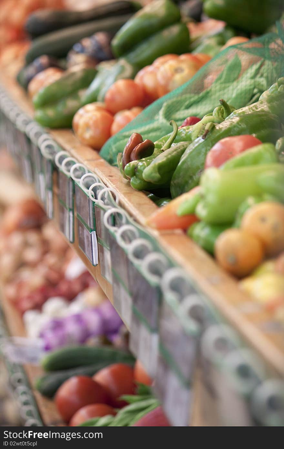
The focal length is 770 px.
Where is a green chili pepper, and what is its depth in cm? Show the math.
Pixel: (144, 162)
Endpoints: (132, 186), (176, 124)
Apparent span = √((176 − 132)² + (186 − 124)²) = 76 px
Real span ≈ 8.0 cm
Depth = focal length × real span ÷ apparent span = 770 × 8.0 ÷ 76 = 81.1 cm
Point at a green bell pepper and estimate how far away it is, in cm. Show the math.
Pixel: (64, 86)
Endpoints: (33, 103), (96, 70)
Apparent span = √((96 − 33)² + (103 − 70)²) = 71 px
Real span ≈ 11.7 cm
Depth = focal length × real span ÷ apparent span = 770 × 11.7 ÷ 71 = 126.9 cm
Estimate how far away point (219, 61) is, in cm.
96.7
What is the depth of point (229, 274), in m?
0.621
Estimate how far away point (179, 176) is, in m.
0.776
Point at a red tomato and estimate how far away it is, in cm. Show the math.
Pixel: (229, 149)
Endpoints: (205, 161), (256, 137)
Apparent span = √((256 − 205)² + (161 − 137)²) = 56 px
Real span ≈ 5.2 cm
Depth = focal length × real span ÷ apparent span = 770 × 5.2 ÷ 56 = 71.5 cm
